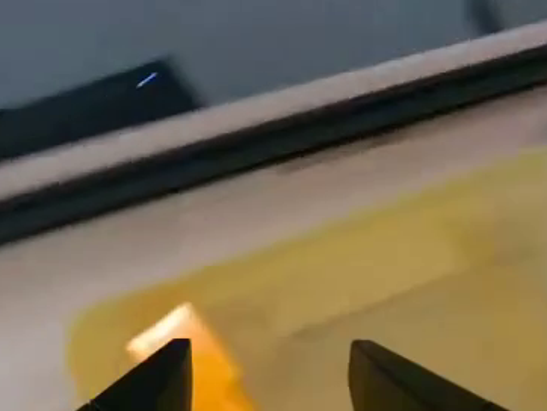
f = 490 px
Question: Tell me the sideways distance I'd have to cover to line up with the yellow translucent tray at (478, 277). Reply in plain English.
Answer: Best guess: 13.5 cm to the right.

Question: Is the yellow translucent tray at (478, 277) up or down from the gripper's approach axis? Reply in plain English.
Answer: Go down.

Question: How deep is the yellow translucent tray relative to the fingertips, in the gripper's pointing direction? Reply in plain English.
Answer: Close to 17.4 cm.

